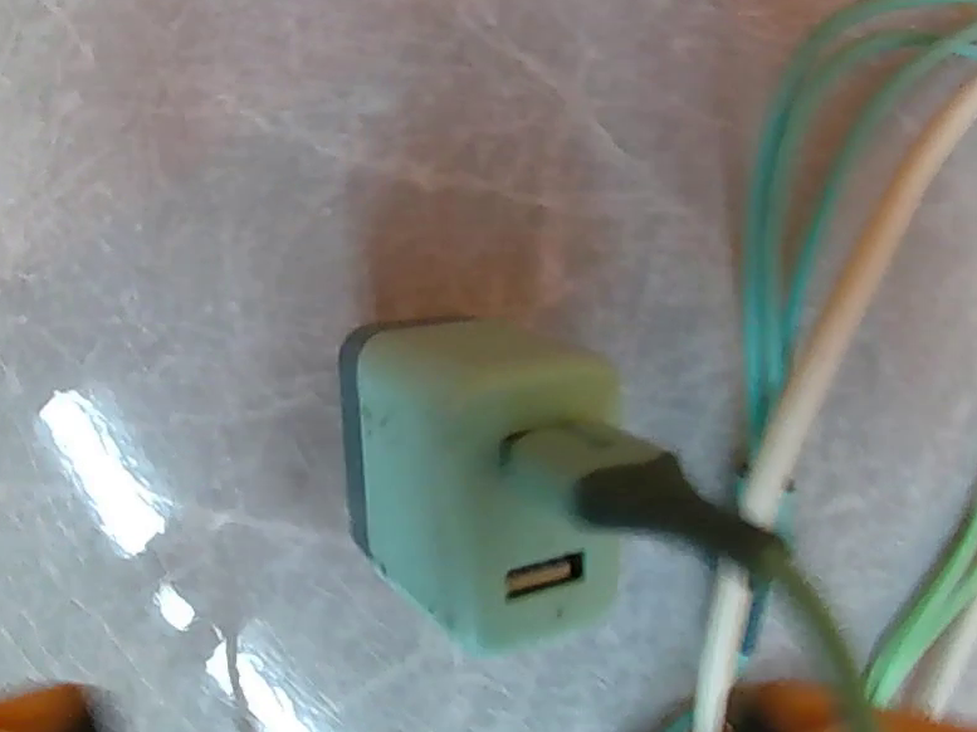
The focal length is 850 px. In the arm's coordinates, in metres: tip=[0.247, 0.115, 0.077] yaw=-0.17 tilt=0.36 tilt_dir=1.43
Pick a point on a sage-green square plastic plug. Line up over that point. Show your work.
Sage-green square plastic plug: pixel (499, 566)
Where the gripper would land: (356, 510)
Gap right in the picture: about 0.020 m
Gap up in the picture: about 0.008 m (as if seen from straight overhead; perspective puts the point's pixel below the landing spot)
Picture right, in the arm's axes = (cos(yaw), sin(yaw)) = (cos(-0.17), sin(-0.17)) = (0.986, -0.169)
Picture up, in the arm's axes = (-sin(yaw), cos(yaw)) = (0.169, 0.986)
Move = gap right * picture right + gap up * picture up = 0.020 * (0.986, -0.169) + 0.008 * (0.169, 0.986) = (0.021, 0.005) m
New position = tip + move = (0.247, 0.115) + (0.021, 0.005) = (0.268, 0.120) m
Distance to move = sqrt(0.021^2 + 0.005^2) = 0.022 m
Lined up before moving (within 0.02 m)? 0.022 >= 0.02, so no
